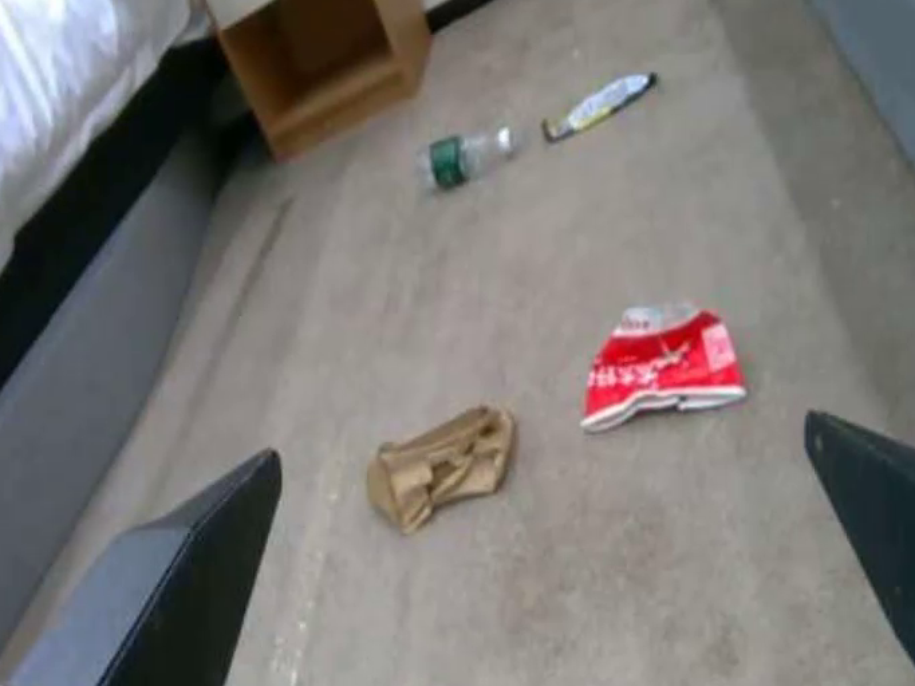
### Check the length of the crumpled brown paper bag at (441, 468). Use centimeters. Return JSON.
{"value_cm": 18.0}

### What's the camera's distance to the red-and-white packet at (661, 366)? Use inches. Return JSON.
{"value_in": 27.3}

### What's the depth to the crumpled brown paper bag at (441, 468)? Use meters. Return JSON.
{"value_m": 0.728}

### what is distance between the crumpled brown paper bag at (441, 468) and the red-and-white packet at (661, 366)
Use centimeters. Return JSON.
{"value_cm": 24.8}

